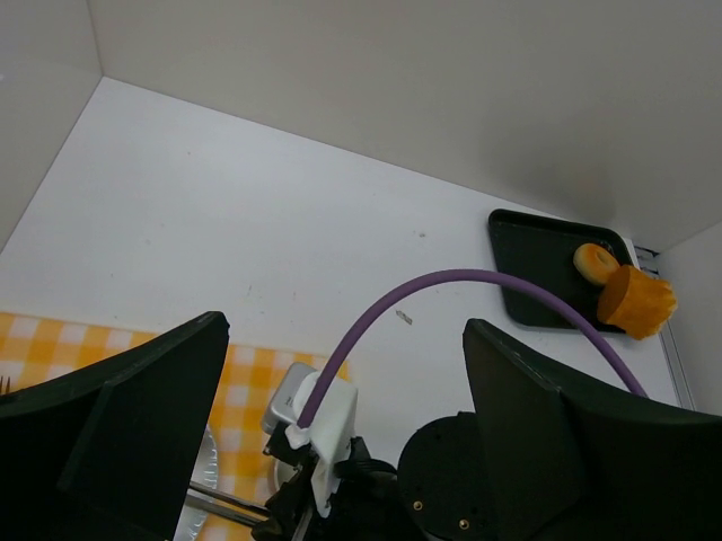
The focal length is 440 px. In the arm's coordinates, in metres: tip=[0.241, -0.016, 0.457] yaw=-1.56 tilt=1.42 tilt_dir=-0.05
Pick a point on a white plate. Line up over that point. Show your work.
White plate: at (192, 519)
Spot straight below the gripper: (228, 468)
Gap right in the picture ≈ -0.031 m
Gap up in the picture ≈ -0.052 m
Picture right, in the arm's axes = (cos(yaw), sin(yaw)) = (cos(-1.56), sin(-1.56)) = (0.011, -1.000)
Picture up, in the arm's axes = (-sin(yaw), cos(yaw)) = (1.000, 0.011)
Move = gap right × picture right + gap up × picture up = -0.031 × (0.011, -1.000) + (-0.052) × (1.000, 0.011) = (-0.052, 0.030) m
Goal = tip + move = (0.241, -0.016) + (-0.052, 0.030) = (0.189, 0.014) m
Length of the move = √((-0.052)² + 0.030²) = 0.060 m
Already lined up (within 0.02 m)? 0.060 ≥ 0.02, so no
